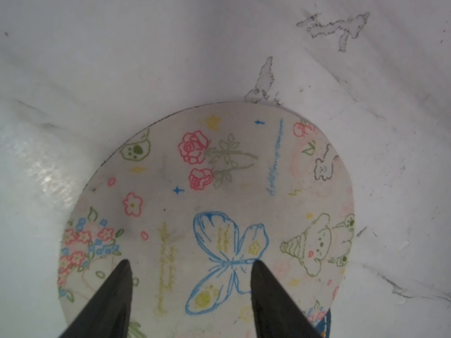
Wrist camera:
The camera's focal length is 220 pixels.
### Along the approach axis only, how far from the fingertips to the rose coaster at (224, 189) in centimetres? Round it.
The remaining forward travel before the fingers are even with the rose coaster is 4 centimetres.

### Is the rose coaster sitting left or right of the fingertips?
Relative to my fingers, the rose coaster is on my right.

### In the wrist-mounted camera's frame, is an up or a down shift needed to point at the rose coaster?
In the wrist camera image, pointing straight at the rose coaster requires the gripper to move up.

